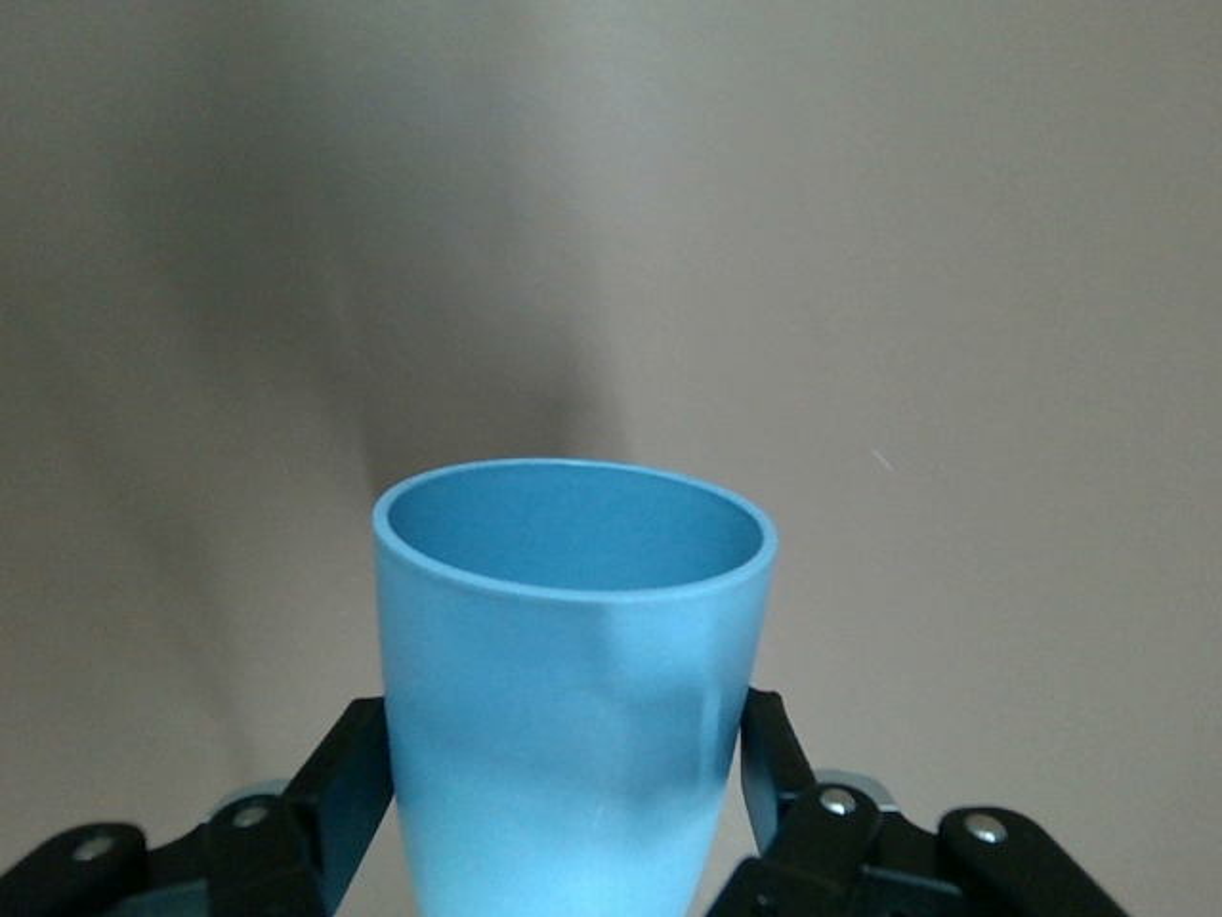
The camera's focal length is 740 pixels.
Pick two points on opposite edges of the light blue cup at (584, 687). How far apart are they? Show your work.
Actual size ≈ 7.0 cm
Opposite edges: (386, 687), (745, 687)
Apparent size = 745 − 386 = 359 px
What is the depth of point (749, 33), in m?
0.267
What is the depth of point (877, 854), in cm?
10.2
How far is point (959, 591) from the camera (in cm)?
28.6
